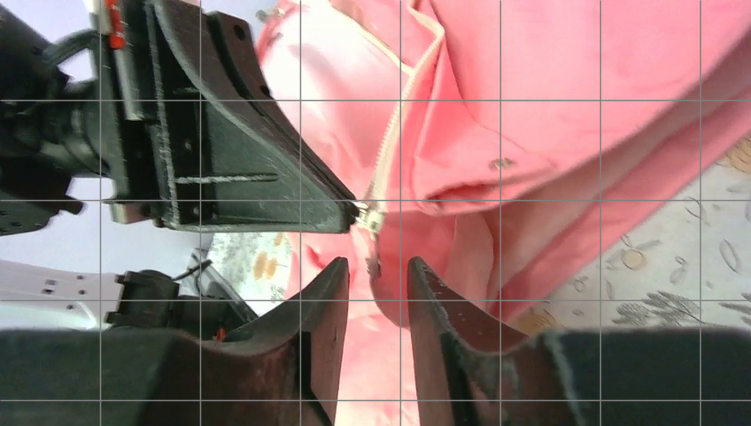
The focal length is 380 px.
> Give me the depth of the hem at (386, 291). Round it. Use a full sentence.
The camera sees the hem at (386, 291) at a depth of 17 cm.
